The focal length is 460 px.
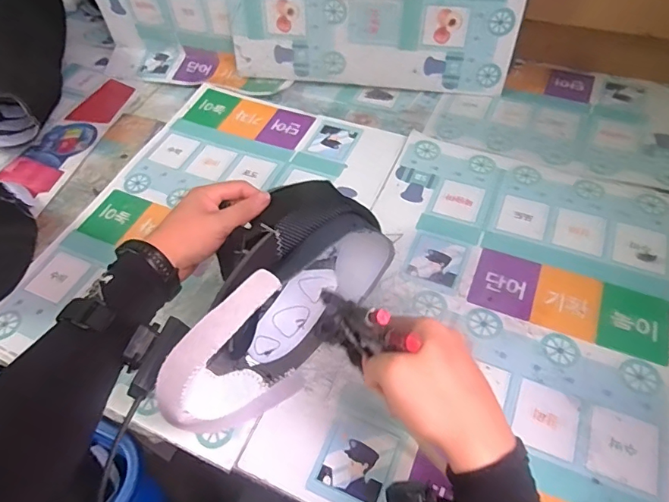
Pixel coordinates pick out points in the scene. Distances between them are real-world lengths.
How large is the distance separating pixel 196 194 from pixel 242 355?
0.172 metres

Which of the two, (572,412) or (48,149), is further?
(48,149)

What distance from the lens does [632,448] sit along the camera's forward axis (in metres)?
0.450

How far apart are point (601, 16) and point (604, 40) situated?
67mm

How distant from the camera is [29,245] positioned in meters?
0.617

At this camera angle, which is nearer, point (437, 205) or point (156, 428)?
point (156, 428)

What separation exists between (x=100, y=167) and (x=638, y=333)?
31.02 inches

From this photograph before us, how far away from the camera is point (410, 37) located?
75.9 centimetres

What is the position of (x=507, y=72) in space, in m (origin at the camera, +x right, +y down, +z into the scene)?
(0.288, -0.298, 0.774)

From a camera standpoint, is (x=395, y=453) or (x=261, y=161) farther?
(x=261, y=161)

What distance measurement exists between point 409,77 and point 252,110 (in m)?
0.278

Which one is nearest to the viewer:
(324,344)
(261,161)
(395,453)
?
(395,453)

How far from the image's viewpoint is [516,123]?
2.497 ft

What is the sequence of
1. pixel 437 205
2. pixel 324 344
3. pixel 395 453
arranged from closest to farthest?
1. pixel 395 453
2. pixel 324 344
3. pixel 437 205

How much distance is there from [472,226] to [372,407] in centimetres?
28.5

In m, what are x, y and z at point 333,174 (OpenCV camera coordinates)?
(-0.002, -0.116, 0.702)

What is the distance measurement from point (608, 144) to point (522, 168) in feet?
0.490

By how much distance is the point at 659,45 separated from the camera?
2.486 ft

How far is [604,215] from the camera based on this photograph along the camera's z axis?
62.2 centimetres

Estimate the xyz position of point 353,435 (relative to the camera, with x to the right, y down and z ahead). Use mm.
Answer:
(19, 186, 466)

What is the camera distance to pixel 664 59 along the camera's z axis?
0.774m

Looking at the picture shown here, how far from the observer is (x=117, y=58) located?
944 mm

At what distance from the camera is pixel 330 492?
17.17 inches
